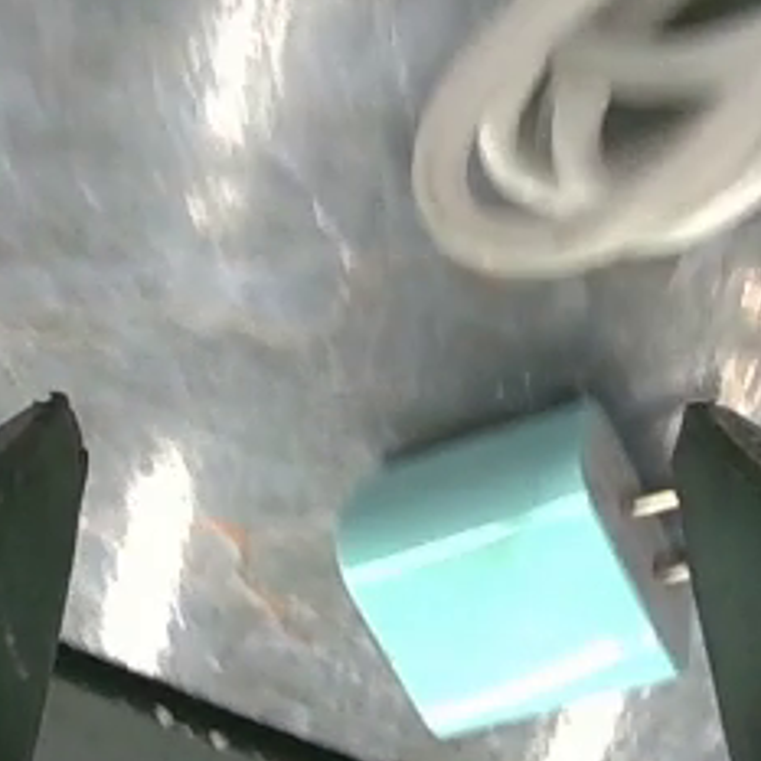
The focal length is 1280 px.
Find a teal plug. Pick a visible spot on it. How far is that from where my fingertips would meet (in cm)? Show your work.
Where the fingertips would meet: at (379, 437), depth ≈ 14.9 cm
Teal plug: at (507, 573), depth ≈ 18.9 cm
Forward = object depth - fingertip depth = 18.9 - 14.9 = 4.0 cm
Right of the fingertips ≈ 1.8 cm
Down from the fingertips ≈ 2.6 cm
Total distance = √(forward² + right² + down²) = √(4.0² + 1.8² + 2.6²) = 5.1 cm
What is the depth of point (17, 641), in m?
0.126
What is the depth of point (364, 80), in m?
0.195
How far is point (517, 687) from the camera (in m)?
0.196
